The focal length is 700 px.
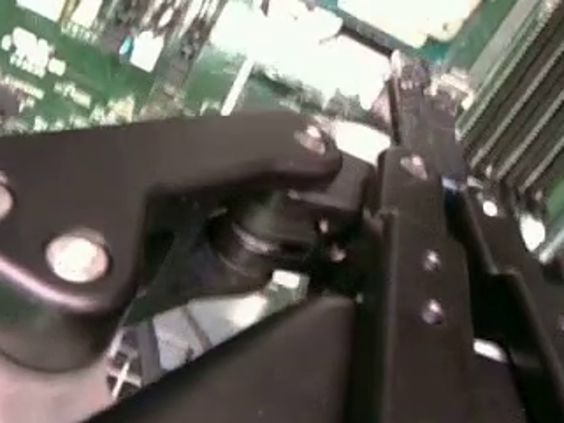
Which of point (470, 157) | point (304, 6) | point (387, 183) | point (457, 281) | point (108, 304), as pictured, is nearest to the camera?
point (108, 304)

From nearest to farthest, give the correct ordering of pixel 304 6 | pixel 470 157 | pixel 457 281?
pixel 457 281 → pixel 304 6 → pixel 470 157

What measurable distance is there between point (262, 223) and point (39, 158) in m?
0.039

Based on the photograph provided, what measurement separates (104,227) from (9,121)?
184 mm

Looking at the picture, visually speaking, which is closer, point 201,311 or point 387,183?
point 387,183

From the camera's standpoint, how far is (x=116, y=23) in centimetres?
20.3

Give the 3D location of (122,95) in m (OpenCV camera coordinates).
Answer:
(-0.052, -0.039, 0.234)

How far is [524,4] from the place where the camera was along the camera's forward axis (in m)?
0.198

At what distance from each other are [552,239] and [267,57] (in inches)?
4.62

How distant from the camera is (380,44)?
20.7 cm

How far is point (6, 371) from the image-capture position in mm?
71

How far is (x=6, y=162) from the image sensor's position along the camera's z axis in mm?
81

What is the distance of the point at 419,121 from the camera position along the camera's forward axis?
14.6 cm

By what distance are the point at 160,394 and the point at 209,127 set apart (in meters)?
0.049

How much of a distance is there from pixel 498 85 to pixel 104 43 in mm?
120

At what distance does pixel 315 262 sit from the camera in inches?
4.58

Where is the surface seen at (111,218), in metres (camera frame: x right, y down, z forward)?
(-0.019, 0.001, 0.081)

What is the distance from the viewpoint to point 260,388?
73 mm

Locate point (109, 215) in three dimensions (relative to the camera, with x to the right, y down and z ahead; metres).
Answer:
(-0.019, 0.000, 0.081)

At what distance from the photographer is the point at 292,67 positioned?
0.220 m

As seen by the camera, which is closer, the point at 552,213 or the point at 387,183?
the point at 387,183

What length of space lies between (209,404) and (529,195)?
0.604 feet

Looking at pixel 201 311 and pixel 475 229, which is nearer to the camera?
pixel 475 229
